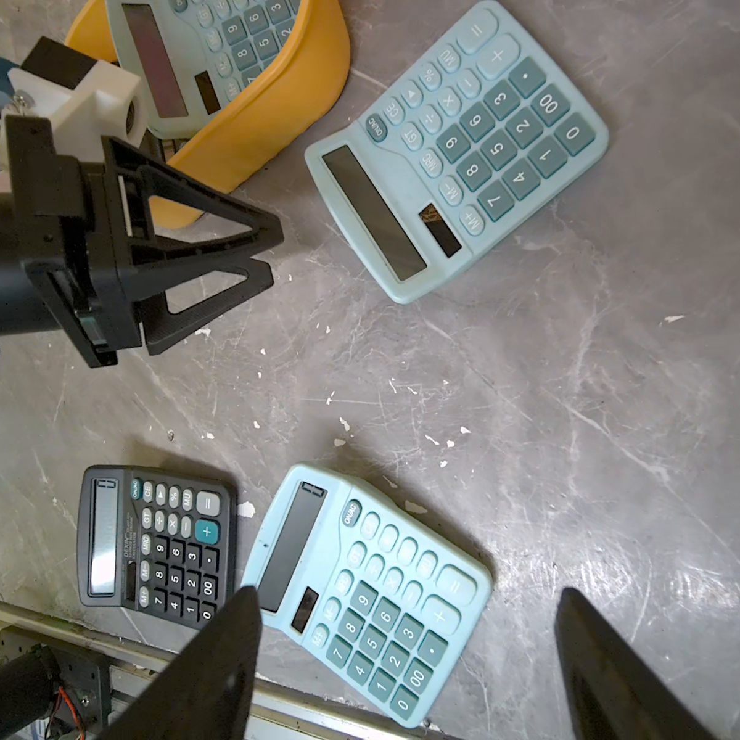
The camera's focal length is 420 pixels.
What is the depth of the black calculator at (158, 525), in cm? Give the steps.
Actual size ≈ 12.1 cm
Edge pixels: (148, 613), (165, 470)
Apparent size = √((165 - 148)² + (613 - 470)²) = 144 px
Depth = focal length × actual size / apparent size = 420 × 12.1 / 144 = 35.3 cm
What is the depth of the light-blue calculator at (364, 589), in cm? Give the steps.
Actual size ≈ 14.9 cm
Edge pixels: (265, 517), (458, 657)
Apparent size = √((458 - 265)² + (657 - 517)²) = 238 px
Depth = focal length × actual size / apparent size = 420 × 14.9 / 238 = 26.3 cm
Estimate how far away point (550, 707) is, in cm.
25.1
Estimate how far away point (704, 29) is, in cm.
22.0
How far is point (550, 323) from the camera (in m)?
0.251
